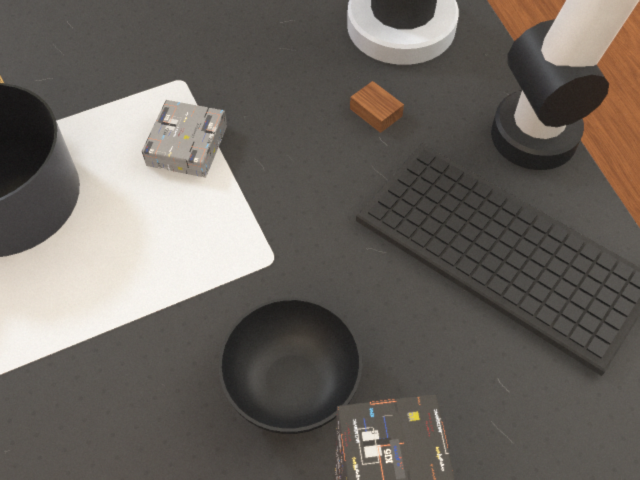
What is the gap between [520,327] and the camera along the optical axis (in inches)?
30.62

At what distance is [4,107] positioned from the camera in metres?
0.861

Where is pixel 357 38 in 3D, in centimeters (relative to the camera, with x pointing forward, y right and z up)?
(97.5, 4.8, 25.9)

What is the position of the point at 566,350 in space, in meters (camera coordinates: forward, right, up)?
(0.755, 0.246, -0.110)

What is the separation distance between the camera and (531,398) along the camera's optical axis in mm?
738

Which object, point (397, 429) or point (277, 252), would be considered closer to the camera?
point (397, 429)

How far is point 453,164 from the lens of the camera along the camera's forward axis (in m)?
0.872

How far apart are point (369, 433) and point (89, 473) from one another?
321 millimetres

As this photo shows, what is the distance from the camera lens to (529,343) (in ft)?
2.521

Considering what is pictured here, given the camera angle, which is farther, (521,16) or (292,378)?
(521,16)

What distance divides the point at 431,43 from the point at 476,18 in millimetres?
111

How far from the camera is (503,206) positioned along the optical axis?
83.7cm

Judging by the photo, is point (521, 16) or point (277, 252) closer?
point (277, 252)

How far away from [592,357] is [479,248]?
6.21 inches

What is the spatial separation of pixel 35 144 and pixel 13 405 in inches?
12.73

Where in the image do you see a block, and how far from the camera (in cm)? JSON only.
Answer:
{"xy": [376, 106], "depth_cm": 91.0}

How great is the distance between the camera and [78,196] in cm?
86.7

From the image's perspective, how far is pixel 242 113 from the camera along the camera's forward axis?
36.74 inches
